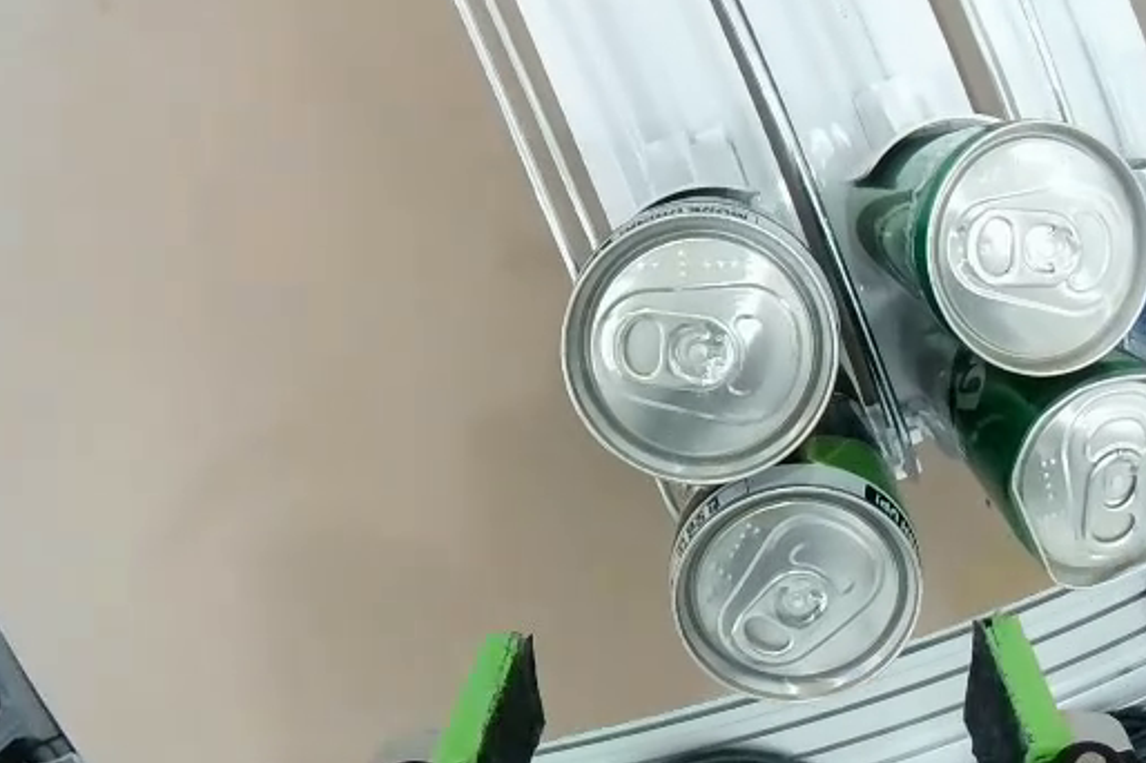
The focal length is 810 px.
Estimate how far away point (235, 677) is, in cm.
38.7
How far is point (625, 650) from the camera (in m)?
0.347
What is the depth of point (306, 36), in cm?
29.0
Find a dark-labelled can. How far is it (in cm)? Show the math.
Position in the image: (794, 556)
Edges: (684, 635), (909, 522)
Span in pixels = √((909 - 684)² + (635 - 522)²) = 252 px
True span ≈ 5.4 cm
Depth = focal length × true span / span in pixels = 810 × 5.4 / 252 = 17.4 cm
